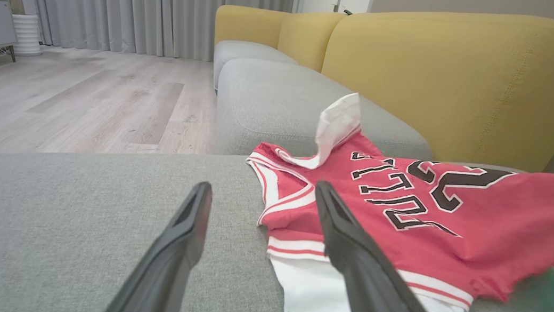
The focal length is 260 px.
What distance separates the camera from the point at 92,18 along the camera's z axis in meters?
2.89

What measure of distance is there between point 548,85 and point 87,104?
76.17 inches

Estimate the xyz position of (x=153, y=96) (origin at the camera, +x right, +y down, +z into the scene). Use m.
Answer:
(-0.847, -0.406, 1.755)

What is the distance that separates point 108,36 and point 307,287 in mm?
3789

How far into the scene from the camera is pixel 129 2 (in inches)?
114.98

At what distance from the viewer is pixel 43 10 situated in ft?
8.97

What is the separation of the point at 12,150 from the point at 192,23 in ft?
8.99

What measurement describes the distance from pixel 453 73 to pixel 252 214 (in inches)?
29.98

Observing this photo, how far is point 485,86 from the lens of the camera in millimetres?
660

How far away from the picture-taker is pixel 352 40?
4.298 feet

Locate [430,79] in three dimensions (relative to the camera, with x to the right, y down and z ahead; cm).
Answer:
(46.6, -23.1, 82.2)

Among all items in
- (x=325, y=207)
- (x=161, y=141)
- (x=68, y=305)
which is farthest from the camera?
(x=161, y=141)

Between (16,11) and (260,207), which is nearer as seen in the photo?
(260,207)

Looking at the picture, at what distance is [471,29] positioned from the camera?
72.9 cm

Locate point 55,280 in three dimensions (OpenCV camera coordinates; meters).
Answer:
(-0.155, 0.087, 0.165)

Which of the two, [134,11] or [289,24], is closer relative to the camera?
[289,24]

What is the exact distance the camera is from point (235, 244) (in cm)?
22.1

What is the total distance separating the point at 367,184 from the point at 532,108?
60.5 cm

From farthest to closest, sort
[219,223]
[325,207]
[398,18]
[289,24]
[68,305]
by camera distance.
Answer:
[289,24]
[398,18]
[219,223]
[68,305]
[325,207]

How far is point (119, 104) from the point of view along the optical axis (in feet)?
5.06

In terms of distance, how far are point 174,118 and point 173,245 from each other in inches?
59.70

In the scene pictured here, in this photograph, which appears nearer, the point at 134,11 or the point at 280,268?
the point at 280,268

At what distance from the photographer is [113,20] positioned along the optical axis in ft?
9.68
